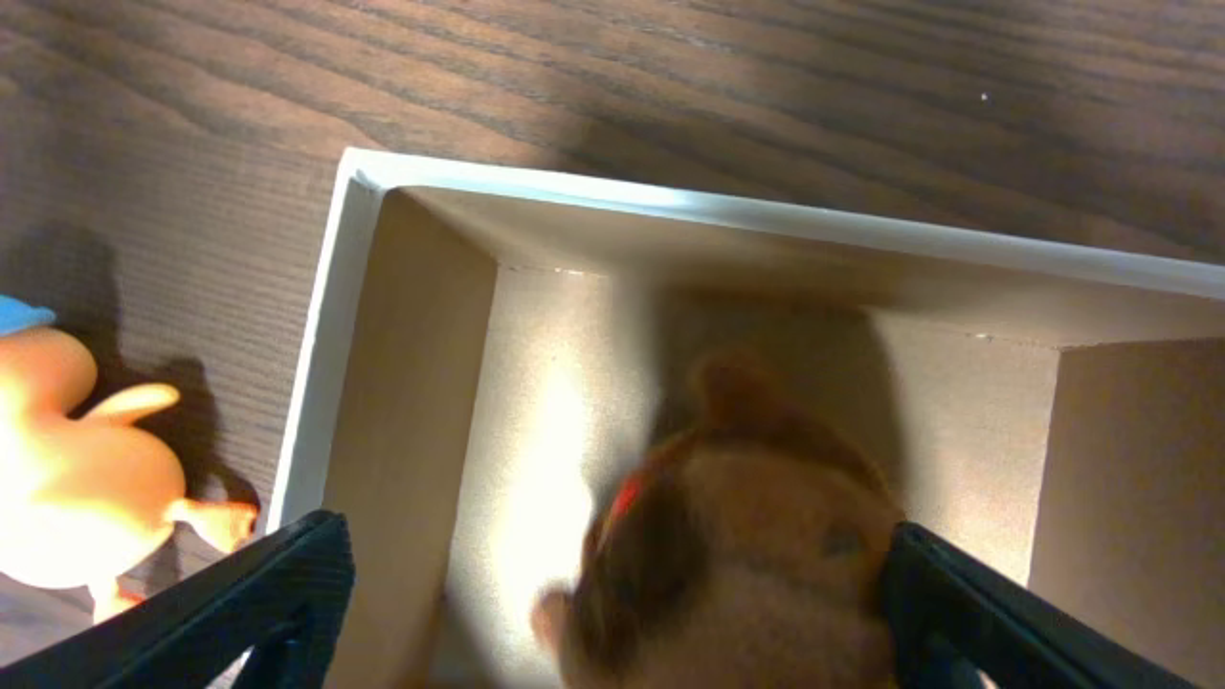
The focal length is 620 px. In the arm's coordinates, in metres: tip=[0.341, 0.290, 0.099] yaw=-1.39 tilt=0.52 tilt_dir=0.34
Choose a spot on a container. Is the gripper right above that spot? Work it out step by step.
Container: pixel (1005, 356)
Going straight down, the gripper lands at: (639, 478)
Offset right in the picture ≈ 0.115 m
Offset up in the picture ≈ 0.039 m
Picture right, in the arm's axes = (cos(yaw), sin(yaw)) = (cos(-1.39), sin(-1.39)) = (0.180, -0.984)
Picture up, in the arm's axes = (-sin(yaw), cos(yaw)) = (0.984, 0.180)
Move = offset right × picture right + offset up × picture up = 0.115 × (0.180, -0.984) + 0.039 × (0.984, 0.180) = (0.059, -0.106) m
New position = tip + move = (0.341, 0.290) + (0.059, -0.106) = (0.400, 0.184) m
Length of the move = √(0.059² + (-0.106)²) = 0.121 m
Lined up (within 0.02 m)? 0.121 ≥ 0.02, so no
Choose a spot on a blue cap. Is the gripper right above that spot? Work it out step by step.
Blue cap: pixel (35, 318)
Going straight down, the gripper lands at: (639, 478)
Offset right in the picture ≈ -0.195 m
Offset up in the picture ≈ 0.051 m
Picture right, in the arm's axes = (cos(yaw), sin(yaw)) = (cos(-1.39), sin(-1.39)) = (0.180, -0.984)
Picture up, in the arm's axes = (-sin(yaw), cos(yaw)) = (0.984, 0.180)
Move = offset right × picture right + offset up × picture up = -0.195 × (0.180, -0.984) + 0.051 × (0.984, 0.180) = (0.015, 0.201) m
New position = tip + move = (0.341, 0.290) + (0.015, 0.201) = (0.356, 0.491) m
Length of the move = √(0.015² + 0.201²) = 0.202 m
Lined up (within 0.02 m)? 0.202 ≥ 0.02, so no
